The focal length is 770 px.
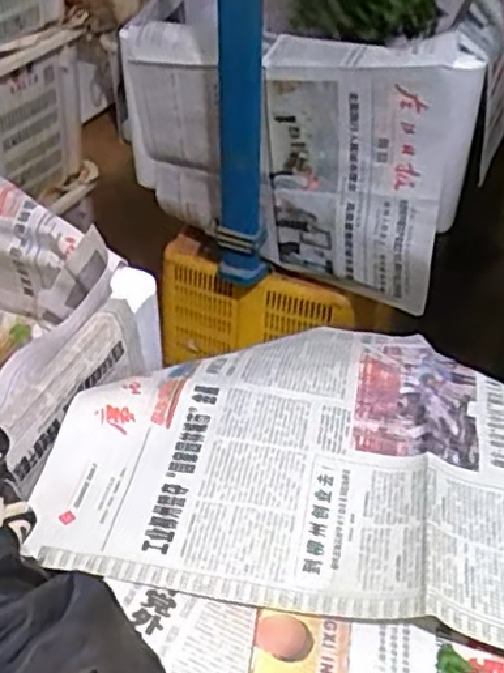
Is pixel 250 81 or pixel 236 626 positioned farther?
pixel 250 81

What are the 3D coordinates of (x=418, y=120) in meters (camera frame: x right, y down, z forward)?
(0.237, -0.307, 1.145)

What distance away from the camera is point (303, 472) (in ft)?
1.817

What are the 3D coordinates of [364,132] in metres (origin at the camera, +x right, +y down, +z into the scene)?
(0.169, -0.306, 1.202)

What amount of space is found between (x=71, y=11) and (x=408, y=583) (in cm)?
153.3

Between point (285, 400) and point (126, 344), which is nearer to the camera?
point (285, 400)

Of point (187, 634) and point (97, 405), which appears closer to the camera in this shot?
point (187, 634)

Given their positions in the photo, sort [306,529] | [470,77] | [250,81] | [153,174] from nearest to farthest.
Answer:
[306,529] → [470,77] → [250,81] → [153,174]

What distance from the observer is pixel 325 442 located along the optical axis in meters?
0.579

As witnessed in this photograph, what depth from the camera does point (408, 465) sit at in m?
0.558

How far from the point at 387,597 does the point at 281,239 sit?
972mm

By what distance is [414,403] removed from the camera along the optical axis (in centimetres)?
62.0

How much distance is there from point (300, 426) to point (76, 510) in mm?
181

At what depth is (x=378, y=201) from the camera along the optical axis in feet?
4.076

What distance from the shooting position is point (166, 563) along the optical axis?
1.600ft

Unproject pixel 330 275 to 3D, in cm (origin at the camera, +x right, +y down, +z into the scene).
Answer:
(13.6, -10.5, 136.2)

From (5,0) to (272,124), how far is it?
0.626 m

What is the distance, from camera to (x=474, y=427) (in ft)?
1.975

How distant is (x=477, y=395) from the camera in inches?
24.97

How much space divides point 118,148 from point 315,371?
2.127 meters

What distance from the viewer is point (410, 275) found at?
126.9 cm

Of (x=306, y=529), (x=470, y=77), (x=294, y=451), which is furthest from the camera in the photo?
(x=470, y=77)

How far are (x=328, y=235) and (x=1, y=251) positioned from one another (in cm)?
62.5
